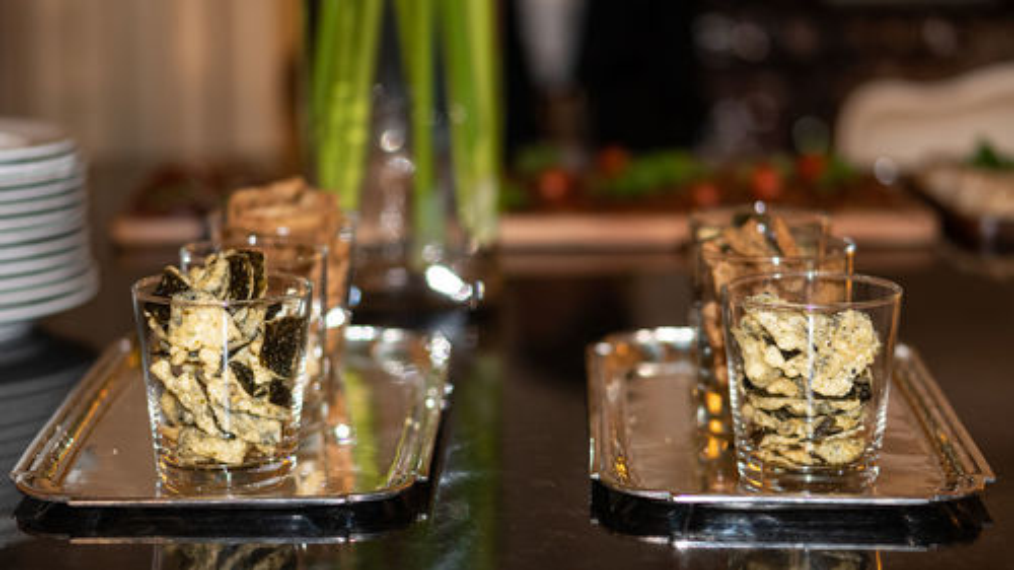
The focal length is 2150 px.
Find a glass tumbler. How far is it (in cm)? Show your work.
Position in the image: (810, 378)
Endpoints: (804, 489), (816, 272)
Size in pixels = √((816 - 804)² + (489 - 272)²) = 217 px
Real size ≈ 9.5 cm
Depth = focal length · real size / size in pixels = 2150 · 9.5 / 217 = 94.1 cm
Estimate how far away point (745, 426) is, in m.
0.955
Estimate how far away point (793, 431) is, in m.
0.933
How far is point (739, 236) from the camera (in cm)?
107.5
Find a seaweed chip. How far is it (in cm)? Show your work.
Position in the image: (282, 345)
Endpoints: (276, 374), (291, 317)
Size in pixels = √((291 - 276)² + (374 - 317)²) = 59 px
Real size ≈ 2.6 cm
Depth = focal length · real size / size in pixels = 2150 · 2.6 / 59 = 94.7 cm
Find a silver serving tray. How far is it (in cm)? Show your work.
Position in the image: (327, 453)
Endpoints: (19, 461), (441, 408)
Size in pixels = √((441 - 19)² + (461 - 408)²) = 425 px
Real size ≈ 20.5 cm
Depth = focal length · real size / size in pixels = 2150 · 20.5 / 425 = 103.7 cm
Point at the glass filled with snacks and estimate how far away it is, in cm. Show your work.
Position in the image: (224, 372)
Endpoints: (224, 250), (224, 491)
Size in pixels = 491 - 250 = 241 px
Real size ≈ 10.6 cm
Depth = focal length · real size / size in pixels = 2150 · 10.6 / 241 = 94.6 cm
